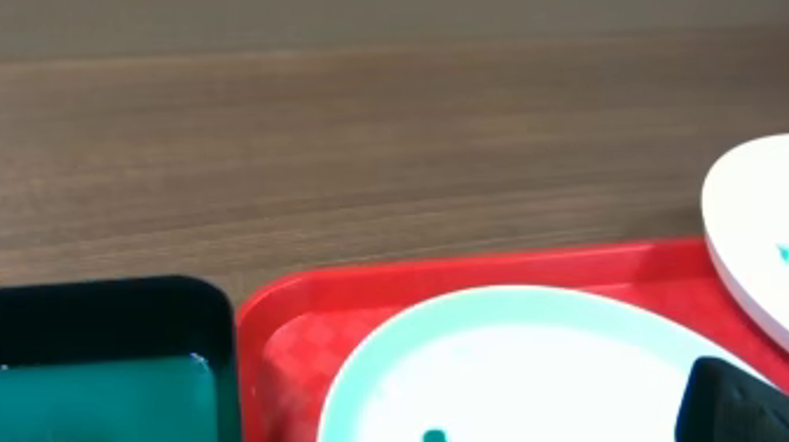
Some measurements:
(1) How far back from the lens is the filmy plate at x=502, y=403?
Solution: Depth: 12.0 inches.
(2) Should the end effector go left or right so it's aligned with the filmy plate at x=502, y=403?
Solution: The answer is right.
(3) In the wrist-mounted camera's picture, how far above or below the tool's aim does the filmy plate at x=502, y=403 appear?
Solution: About 6.3 inches down.
